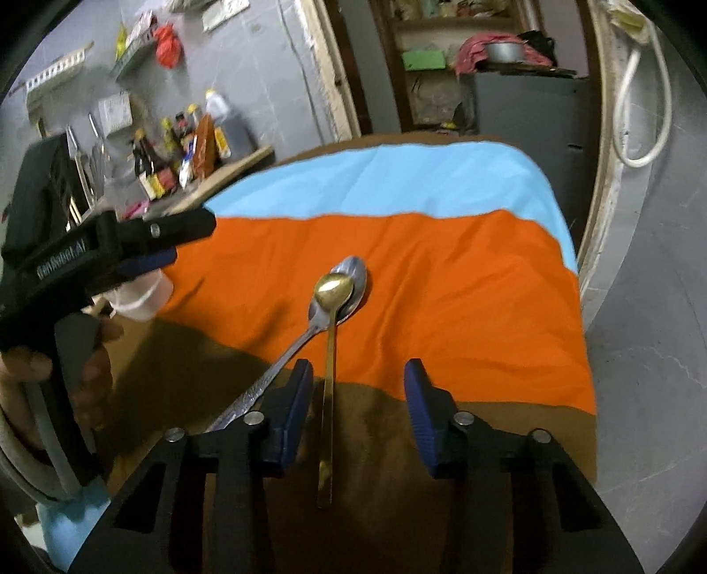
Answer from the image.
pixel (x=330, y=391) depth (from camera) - 13.2 cm.
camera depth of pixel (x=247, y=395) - 13.8 cm.
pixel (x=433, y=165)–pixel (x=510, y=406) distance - 25.4 cm.
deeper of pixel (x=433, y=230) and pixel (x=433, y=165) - Pixel (x=433, y=165).
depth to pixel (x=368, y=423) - 11.6 cm.
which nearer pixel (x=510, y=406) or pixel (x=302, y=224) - Pixel (x=510, y=406).
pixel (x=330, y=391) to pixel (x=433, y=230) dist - 14.6 cm.
